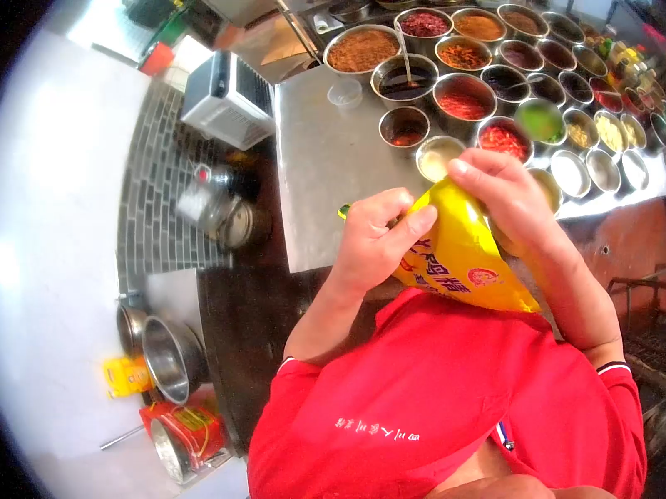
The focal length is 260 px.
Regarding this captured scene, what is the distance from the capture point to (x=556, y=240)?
0.569ft

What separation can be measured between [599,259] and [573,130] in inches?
54.89

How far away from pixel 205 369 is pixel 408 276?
81.9 cm

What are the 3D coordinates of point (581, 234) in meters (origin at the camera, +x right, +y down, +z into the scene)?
(1.652, -0.119, 1.113)

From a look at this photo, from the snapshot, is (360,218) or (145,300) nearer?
(360,218)

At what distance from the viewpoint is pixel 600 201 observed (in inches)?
20.37

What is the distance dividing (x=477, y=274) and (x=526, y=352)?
0.374 feet

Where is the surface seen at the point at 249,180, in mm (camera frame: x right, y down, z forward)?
(-613, -493, 1741)

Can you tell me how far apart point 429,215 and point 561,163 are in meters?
0.59

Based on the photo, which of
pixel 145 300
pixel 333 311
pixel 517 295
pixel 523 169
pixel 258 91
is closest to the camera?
pixel 523 169

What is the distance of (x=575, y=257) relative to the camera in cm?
17.5

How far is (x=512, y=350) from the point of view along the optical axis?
0.706ft

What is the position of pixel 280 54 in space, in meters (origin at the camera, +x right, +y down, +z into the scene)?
(-0.692, -2.260, 2.314)

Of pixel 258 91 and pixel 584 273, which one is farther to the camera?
pixel 258 91

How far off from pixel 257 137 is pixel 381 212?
1603 mm

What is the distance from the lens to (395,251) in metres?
0.23

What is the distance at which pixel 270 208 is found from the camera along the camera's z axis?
182.0cm

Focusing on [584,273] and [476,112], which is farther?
[476,112]

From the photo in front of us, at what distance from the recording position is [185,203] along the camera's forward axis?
1.48m

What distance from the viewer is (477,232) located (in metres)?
0.20

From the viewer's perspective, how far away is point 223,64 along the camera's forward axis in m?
1.00

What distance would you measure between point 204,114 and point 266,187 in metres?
0.84

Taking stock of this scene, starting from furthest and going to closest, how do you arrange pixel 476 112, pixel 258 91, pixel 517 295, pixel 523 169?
pixel 258 91, pixel 476 112, pixel 517 295, pixel 523 169
